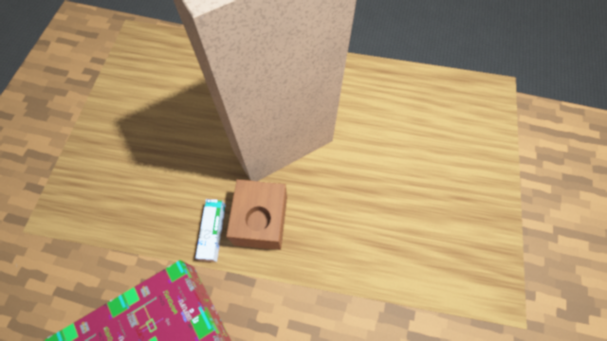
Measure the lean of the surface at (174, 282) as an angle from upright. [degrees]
90
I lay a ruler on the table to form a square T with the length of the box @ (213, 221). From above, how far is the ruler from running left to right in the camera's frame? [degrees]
3
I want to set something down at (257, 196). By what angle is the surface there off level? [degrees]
0
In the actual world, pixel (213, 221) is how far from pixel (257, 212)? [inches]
2
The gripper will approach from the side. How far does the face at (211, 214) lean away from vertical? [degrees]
90
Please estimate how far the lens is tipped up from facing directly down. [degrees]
23
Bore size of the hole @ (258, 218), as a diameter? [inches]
1
